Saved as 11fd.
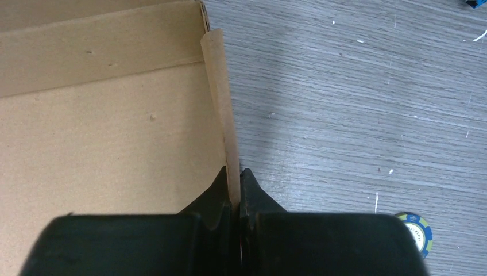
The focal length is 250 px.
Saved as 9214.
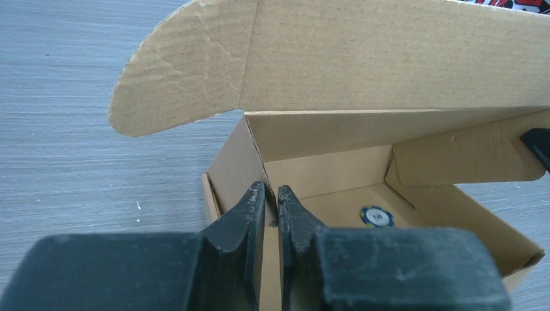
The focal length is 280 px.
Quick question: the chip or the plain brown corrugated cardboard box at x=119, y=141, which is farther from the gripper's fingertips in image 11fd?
chip

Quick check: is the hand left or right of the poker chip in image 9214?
left

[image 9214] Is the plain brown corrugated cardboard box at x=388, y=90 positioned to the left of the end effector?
no

